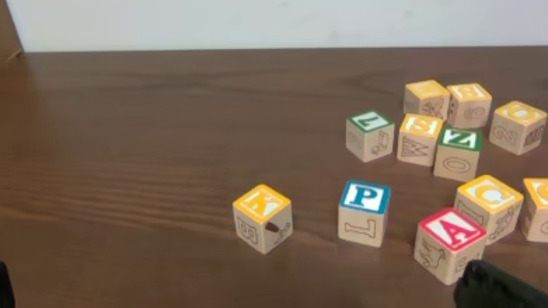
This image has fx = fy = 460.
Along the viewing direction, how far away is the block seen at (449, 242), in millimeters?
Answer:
roughly 267 millimeters
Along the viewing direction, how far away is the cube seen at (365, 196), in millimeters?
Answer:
roughly 309 millimeters
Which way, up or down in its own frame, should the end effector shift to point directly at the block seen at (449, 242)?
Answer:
down
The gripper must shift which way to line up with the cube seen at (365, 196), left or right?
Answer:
right
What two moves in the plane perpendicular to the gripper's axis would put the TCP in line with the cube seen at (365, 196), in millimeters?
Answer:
91 millimeters to the right and 107 millimeters down
